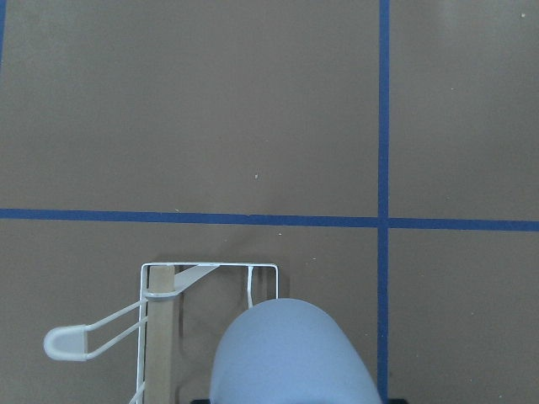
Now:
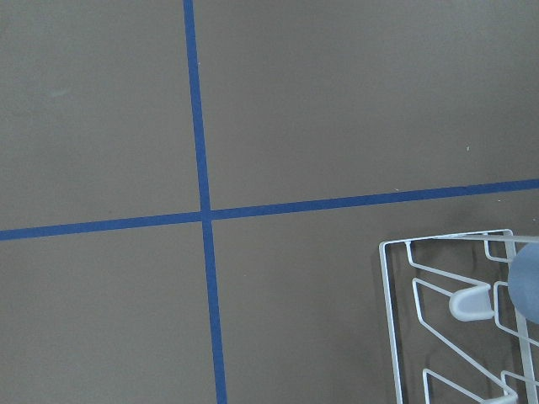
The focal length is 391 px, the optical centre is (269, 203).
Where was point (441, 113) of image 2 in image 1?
[235, 137]
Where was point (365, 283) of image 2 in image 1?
[127, 301]
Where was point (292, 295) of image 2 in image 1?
[54, 303]
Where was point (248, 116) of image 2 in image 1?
[41, 117]
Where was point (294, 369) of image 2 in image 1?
[44, 378]
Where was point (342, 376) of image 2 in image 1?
[89, 392]
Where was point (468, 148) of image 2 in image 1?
[257, 176]
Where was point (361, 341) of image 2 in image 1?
[114, 360]
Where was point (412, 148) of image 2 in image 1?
[199, 169]
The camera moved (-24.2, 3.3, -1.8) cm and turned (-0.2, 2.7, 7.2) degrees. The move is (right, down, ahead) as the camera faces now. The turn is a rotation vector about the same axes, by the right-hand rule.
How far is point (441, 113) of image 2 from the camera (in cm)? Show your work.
In image 1: (235, 137)
Lens distortion: small
With the camera's turn undone = (235, 137) rotated by (0.2, -2.7, -7.2) degrees = (208, 141)
Shift in x = 208 − 441 = -233 px
Pixels from centre = 208 − 269 = -61 px
Depth = (focal length × move right − pixels from centre × move ahead) ÷ shift = (391 × (-24.2) − (-61) × (-1.8)) ÷ (-233) = (-9462.2 − 109.8) ÷ (-233) = -9572 ÷ (-233) = 41.1 cm
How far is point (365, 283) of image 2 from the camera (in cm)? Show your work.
In image 1: (127, 301)
Lens distortion: small
With the camera's turn undone = (127, 301) rotated by (0.2, -2.7, -7.2) degrees = (120, 320)
Shift in x = 120 − 365 = -245 px
Pixels from centre = 120 − 269 = -149 px
Depth = (focal length × move right − pixels from centre × move ahead) ÷ shift = (391 × (-24.2) − (-149) × (-1.8)) ÷ (-245) = (-9462.2 − 268.2) ÷ (-245) = -9730.4 ÷ (-245) = 39.7 cm
